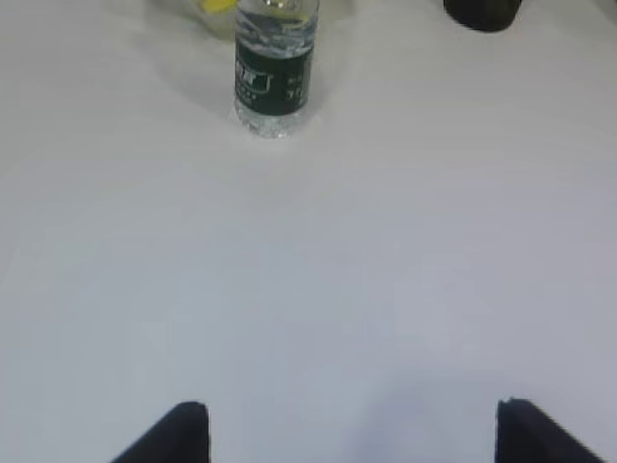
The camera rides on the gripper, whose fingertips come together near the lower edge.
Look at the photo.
Input: How far is it from the fingertips to the bottle at (275, 30)? In m, please.
Output: 0.377 m.
